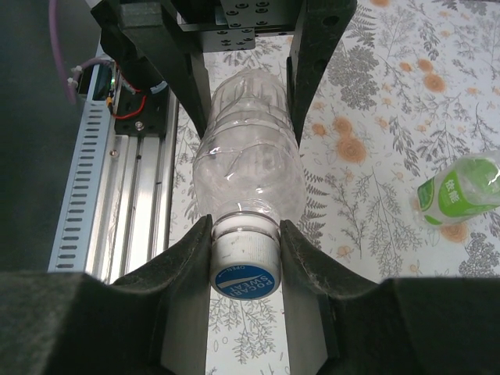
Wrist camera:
**Is a 1 centimetre forward movement of the gripper going to overshoot the colourless bottle at pixel (x=248, y=168) with the fingertips? Answer yes or no.**
no

**What should the robot do to move the colourless bottle at pixel (x=248, y=168) to where the white cap at pixel (x=244, y=269) is? Give the distances along the camera's left/right, up/down and forward/back. (in cm)**
left by 0.1 centimetres / down by 4.3 centimetres / back by 3.9 centimetres

